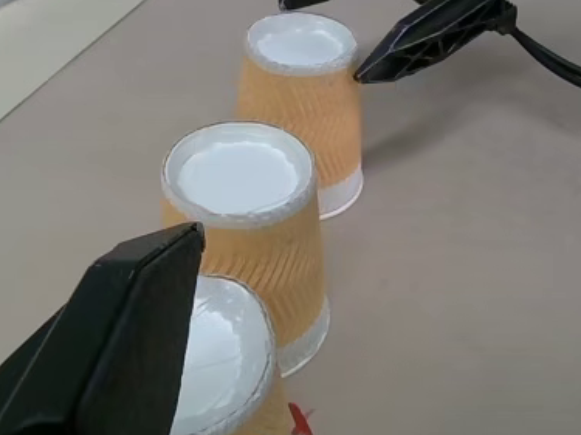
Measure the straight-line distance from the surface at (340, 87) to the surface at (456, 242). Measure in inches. 3.8 inches.
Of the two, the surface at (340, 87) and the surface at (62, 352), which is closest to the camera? The surface at (62, 352).
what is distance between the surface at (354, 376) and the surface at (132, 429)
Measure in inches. 7.1 inches.
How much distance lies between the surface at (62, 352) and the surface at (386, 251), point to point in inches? 9.3 inches.
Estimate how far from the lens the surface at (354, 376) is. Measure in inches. 9.6 inches.
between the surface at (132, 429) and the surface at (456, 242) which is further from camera The surface at (456, 242).
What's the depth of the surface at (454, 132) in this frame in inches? 14.2 inches.
